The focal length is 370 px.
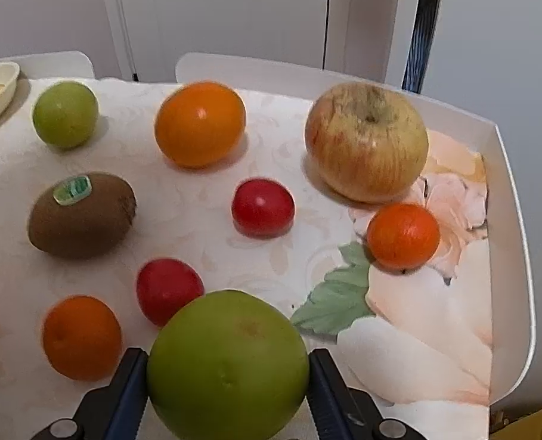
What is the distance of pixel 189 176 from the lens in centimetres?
23.2

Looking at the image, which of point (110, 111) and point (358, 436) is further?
point (110, 111)

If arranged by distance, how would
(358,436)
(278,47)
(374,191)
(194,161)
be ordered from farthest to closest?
(278,47), (194,161), (374,191), (358,436)

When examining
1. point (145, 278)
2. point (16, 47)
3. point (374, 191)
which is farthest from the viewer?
point (16, 47)

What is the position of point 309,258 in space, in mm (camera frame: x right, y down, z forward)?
(20, 20, 190)

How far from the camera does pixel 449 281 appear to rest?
0.180 m

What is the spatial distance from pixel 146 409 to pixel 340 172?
15.0 cm

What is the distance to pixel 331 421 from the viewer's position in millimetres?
82

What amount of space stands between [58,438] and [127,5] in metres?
1.440

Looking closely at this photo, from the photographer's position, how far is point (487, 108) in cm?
29.9

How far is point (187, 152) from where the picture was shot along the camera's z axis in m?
0.215

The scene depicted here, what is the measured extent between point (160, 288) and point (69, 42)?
4.154 feet

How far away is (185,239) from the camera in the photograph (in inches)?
7.68

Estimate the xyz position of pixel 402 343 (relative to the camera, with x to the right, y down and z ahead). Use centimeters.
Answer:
(6.3, 5.5, 15.6)

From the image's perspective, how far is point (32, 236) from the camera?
6.64 inches

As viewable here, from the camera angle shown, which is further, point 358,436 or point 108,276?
point 108,276

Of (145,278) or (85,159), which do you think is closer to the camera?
(145,278)

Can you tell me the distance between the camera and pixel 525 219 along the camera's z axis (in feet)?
1.195

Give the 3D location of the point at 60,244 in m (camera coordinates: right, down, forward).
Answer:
(-0.107, 0.010, 0.165)

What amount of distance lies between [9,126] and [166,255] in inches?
9.98

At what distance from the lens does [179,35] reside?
117.7 centimetres

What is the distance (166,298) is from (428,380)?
0.122 m

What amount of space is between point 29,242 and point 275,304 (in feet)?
0.502
